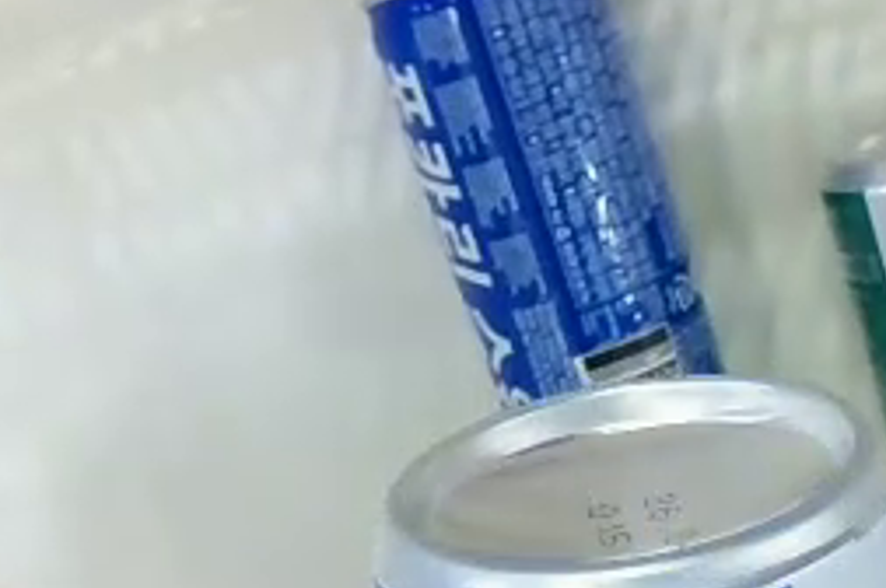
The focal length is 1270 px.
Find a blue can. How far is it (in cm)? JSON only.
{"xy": [502, 50], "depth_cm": 24.7}
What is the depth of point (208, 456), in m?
0.33
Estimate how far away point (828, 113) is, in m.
0.30
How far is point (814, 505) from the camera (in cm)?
10.5
